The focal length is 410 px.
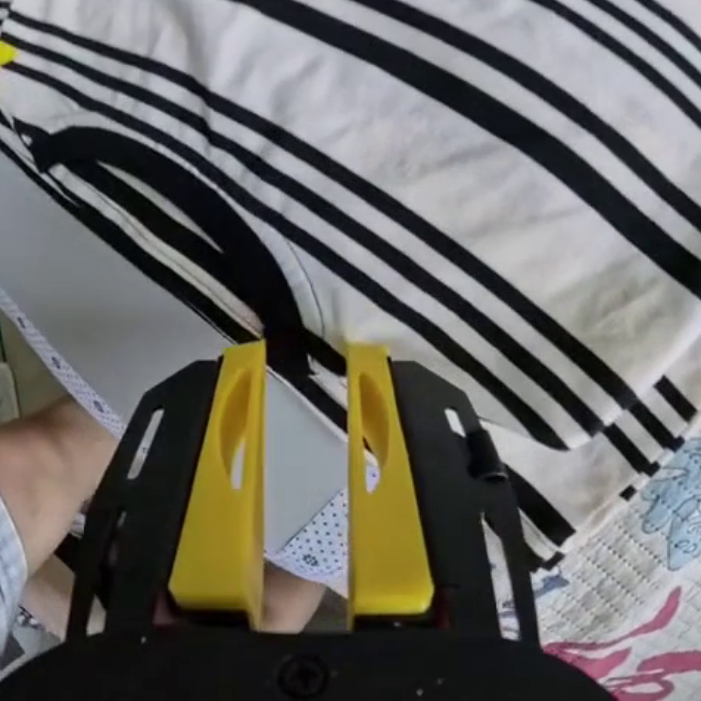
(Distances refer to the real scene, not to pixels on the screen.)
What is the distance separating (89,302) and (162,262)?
0.065 metres

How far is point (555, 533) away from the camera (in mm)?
176

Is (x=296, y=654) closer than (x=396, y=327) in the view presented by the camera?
Yes

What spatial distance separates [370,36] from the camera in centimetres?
14.1

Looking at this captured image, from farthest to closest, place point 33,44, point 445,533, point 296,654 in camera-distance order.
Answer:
point 33,44
point 445,533
point 296,654

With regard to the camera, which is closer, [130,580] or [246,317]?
[130,580]

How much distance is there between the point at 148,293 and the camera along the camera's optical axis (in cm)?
19.7

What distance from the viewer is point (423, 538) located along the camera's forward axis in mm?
69

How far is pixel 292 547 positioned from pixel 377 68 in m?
0.238

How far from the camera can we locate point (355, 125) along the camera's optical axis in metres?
0.152

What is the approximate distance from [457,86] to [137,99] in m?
0.154

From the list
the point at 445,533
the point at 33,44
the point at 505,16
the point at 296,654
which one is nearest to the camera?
the point at 296,654

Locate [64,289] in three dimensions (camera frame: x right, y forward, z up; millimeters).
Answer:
(-174, 216, 39)

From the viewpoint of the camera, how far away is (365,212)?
0.522 ft

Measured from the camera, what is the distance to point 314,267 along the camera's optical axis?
17.0cm

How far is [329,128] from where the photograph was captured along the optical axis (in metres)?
0.155

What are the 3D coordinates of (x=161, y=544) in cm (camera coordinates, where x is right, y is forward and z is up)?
(-3.3, 6.3, -3.4)

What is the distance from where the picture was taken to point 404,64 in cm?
14.1

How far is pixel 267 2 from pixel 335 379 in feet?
0.565

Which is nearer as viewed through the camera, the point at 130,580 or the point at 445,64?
the point at 130,580

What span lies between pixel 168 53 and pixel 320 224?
12.2cm

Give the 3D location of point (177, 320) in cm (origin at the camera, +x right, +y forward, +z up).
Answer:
(-8.6, 19.6, 1.6)

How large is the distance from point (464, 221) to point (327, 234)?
0.054 metres
